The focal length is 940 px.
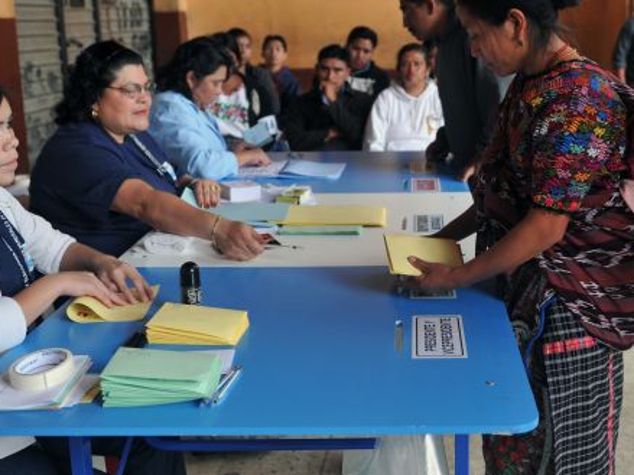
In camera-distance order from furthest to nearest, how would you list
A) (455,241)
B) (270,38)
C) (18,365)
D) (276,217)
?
1. (270,38)
2. (276,217)
3. (455,241)
4. (18,365)

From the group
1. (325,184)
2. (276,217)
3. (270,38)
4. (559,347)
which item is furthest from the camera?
(270,38)

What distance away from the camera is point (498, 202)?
1.98 m

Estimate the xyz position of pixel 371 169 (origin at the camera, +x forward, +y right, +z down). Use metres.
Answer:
(3.89, 0.23, -0.28)

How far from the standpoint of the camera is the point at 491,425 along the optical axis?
1467 mm

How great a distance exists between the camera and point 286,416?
1.50 metres

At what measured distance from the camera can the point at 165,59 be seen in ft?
28.0

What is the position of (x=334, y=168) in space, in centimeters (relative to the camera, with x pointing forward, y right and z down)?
(385, 7, -29)

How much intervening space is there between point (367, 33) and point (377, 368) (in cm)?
485

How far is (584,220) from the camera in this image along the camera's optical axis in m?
1.86

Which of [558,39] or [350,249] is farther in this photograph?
[350,249]

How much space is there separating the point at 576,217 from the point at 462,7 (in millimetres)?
477

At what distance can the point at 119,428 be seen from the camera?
1.47m

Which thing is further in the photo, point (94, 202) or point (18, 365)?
point (94, 202)

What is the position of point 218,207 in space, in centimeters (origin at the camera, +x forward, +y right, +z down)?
(307, -32, -10)

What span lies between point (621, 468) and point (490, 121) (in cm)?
128

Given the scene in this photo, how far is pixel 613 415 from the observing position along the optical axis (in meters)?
2.04

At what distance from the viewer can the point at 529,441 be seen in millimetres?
1991

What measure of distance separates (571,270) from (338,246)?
2.64 ft

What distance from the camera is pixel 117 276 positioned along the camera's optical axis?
6.88ft

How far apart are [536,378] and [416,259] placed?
36cm

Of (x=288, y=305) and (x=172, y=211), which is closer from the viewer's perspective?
(x=288, y=305)

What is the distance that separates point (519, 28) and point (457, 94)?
5.46 feet
